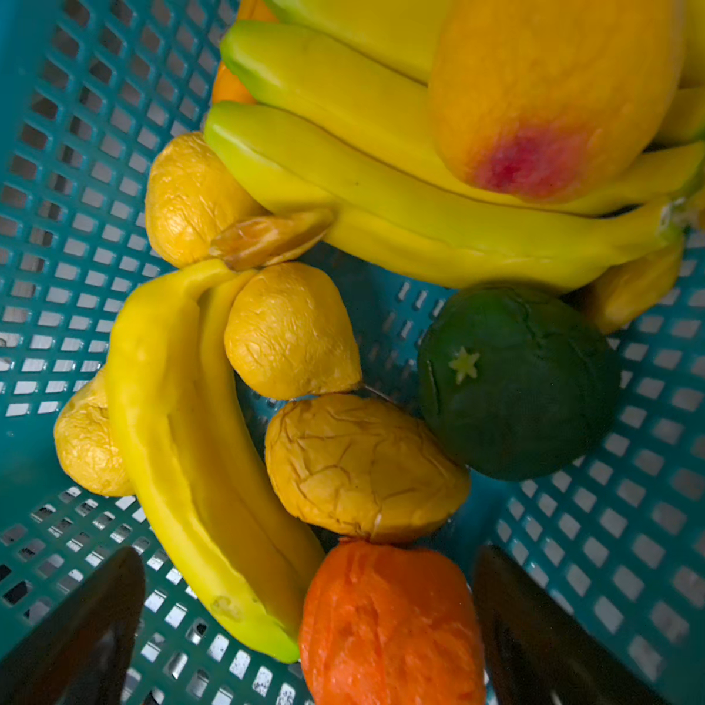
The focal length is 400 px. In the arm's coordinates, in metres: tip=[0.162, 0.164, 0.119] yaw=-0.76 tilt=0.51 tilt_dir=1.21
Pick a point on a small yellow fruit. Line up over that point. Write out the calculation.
Small yellow fruit: at (289, 333)
Where the gripper would land: (337, 481)
Offset right in the picture ≈ -0.018 m
Offset up in the picture ≈ 0.054 m
Picture right, in the arm's axes = (cos(yaw), sin(yaw)) = (cos(-0.76), sin(-0.76)) = (0.725, -0.689)
Picture up, in the arm's axes = (-sin(yaw), cos(yaw)) = (0.689, 0.725)
Move = offset right × picture right + offset up × picture up = -0.018 × (0.725, -0.689) + 0.054 × (0.689, 0.725) = (0.024, 0.052) m
Target = tip + move = (0.162, 0.164) + (0.024, 0.052) = (0.186, 0.216) m
Distance to move = √(0.024² + 0.052²) = 0.057 m
Lined up before the move (within 0.02 m)? 0.057 ≥ 0.02, so no
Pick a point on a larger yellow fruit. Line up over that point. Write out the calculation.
Larger yellow fruit: at (556, 79)
Where the gripper would land: (337, 481)
Offset right in the picture ≈ 0.058 m
Offset up in the picture ≈ 0.109 m
Picture right, in the arm's axes = (cos(yaw), sin(yaw)) = (cos(-0.76), sin(-0.76)) = (0.725, -0.689)
Picture up, in the arm's axes = (-sin(yaw), cos(yaw)) = (0.689, 0.725)
Move = offset right × picture right + offset up × picture up = 0.058 × (0.725, -0.689) + 0.109 × (0.689, 0.725) = (0.117, 0.039) m
Target = tip + move = (0.162, 0.164) + (0.117, 0.039) = (0.279, 0.203) m
Distance to move = √(0.117² + 0.039²) = 0.123 m
Lined up before the move (within 0.02 m)? 0.123 ≥ 0.02, so no
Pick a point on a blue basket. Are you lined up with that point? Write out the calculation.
Blue basket: at (689, 539)
Where the gripper would land: (337, 481)
Offset right in the picture ≈ 0.098 m
Offset up in the picture ≈ 0.002 m
Picture right, in the arm's axes = (cos(yaw), sin(yaw)) = (cos(-0.76), sin(-0.76)) = (0.725, -0.689)
Picture up, in the arm's axes = (-sin(yaw), cos(yaw)) = (0.689, 0.725)
Move = offset right × picture right + offset up × picture up = 0.098 × (0.725, -0.689) + 0.002 × (0.689, 0.725) = (0.072, -0.066) m
Target = tip + move = (0.162, 0.164) + (0.072, -0.066) = (0.234, 0.098) m
Distance to move = √(0.072² + (-0.066)²) = 0.098 m
Lined up (within 0.02 m)? 0.098 ≥ 0.02, so no
